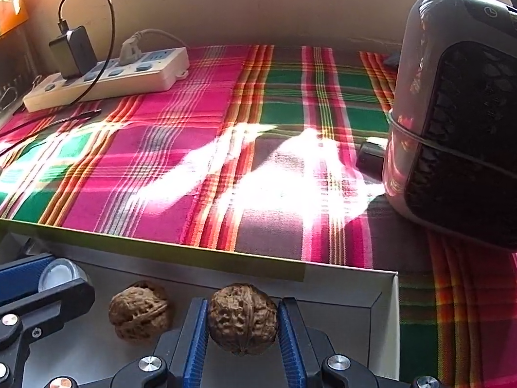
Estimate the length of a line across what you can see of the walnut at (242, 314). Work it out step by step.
Physical span ≈ 2.8 cm
Edges: (242, 284), (242, 355)
Span in the image = 355 - 284 = 71 px
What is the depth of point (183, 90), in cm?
28.2
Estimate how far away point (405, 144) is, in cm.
12.3
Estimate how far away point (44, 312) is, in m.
0.104
